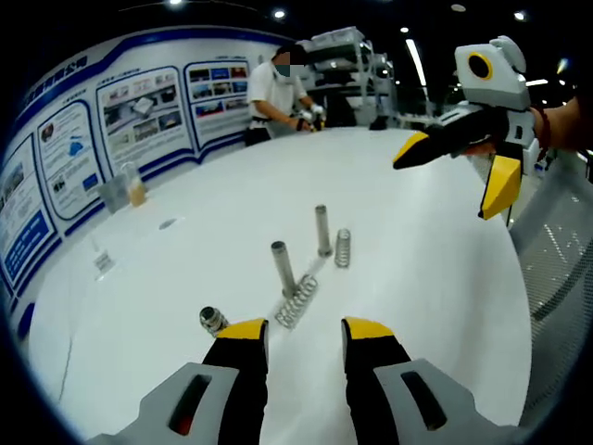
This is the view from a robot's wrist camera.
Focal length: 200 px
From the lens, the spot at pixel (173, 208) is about 0.433 metres away.
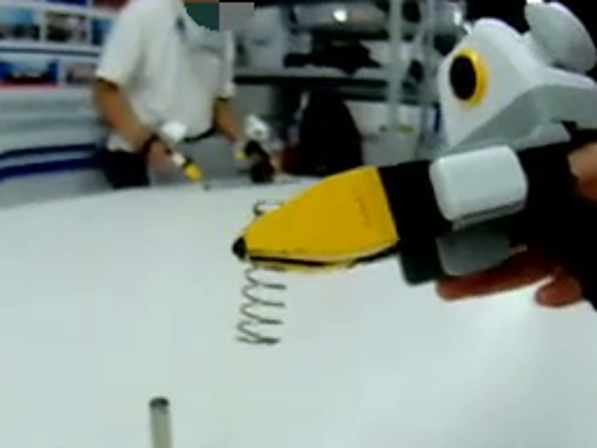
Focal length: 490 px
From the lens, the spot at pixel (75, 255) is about 0.679 metres away.
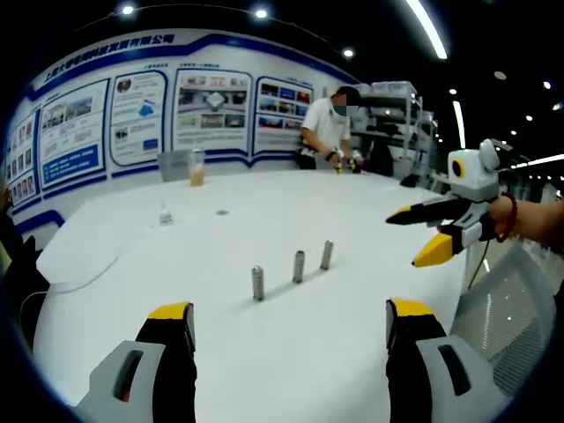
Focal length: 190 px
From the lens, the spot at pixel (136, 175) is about 1.554 metres away.
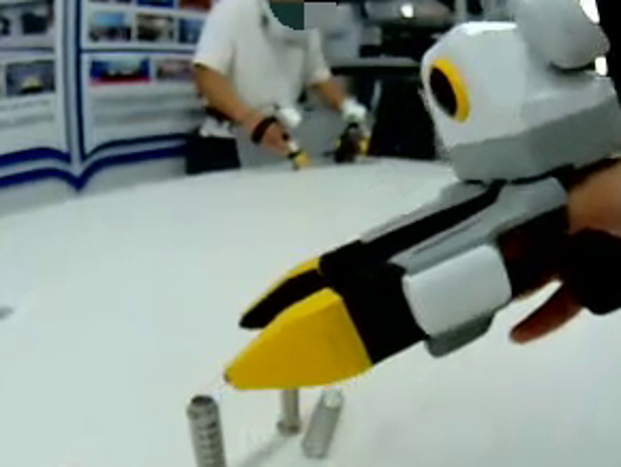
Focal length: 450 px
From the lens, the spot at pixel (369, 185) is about 1.145 metres away.
